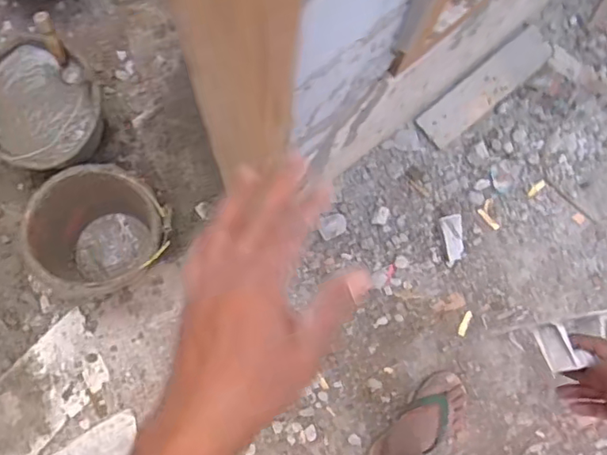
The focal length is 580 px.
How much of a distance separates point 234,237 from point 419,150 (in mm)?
1067

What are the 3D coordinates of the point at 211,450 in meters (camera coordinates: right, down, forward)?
(-0.049, 0.117, 0.304)

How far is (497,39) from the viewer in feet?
4.219

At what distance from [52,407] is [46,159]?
533 mm

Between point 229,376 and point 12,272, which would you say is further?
point 12,272

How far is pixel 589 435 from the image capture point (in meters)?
1.276

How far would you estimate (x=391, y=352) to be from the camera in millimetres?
1284

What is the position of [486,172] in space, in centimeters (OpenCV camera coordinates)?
(41.8, -12.7, 136.3)

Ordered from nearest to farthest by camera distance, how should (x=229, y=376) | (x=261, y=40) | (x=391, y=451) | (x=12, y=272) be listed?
(x=229, y=376)
(x=261, y=40)
(x=391, y=451)
(x=12, y=272)

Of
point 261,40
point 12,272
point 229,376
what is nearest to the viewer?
point 229,376

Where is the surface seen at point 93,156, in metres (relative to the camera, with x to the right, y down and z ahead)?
(-0.504, -0.171, 1.357)

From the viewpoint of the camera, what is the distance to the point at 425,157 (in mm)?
1363

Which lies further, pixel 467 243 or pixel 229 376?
pixel 467 243

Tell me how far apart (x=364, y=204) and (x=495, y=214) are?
300 millimetres

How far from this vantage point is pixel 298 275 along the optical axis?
1285 mm

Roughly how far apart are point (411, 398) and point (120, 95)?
39.26 inches

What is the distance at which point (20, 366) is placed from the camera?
1228 millimetres

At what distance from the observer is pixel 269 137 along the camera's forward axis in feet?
2.028

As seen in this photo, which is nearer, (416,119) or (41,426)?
(41,426)

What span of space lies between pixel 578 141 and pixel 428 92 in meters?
0.400

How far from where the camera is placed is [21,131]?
122.6 centimetres

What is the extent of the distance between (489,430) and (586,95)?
2.649 feet

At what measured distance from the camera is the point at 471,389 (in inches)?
50.60
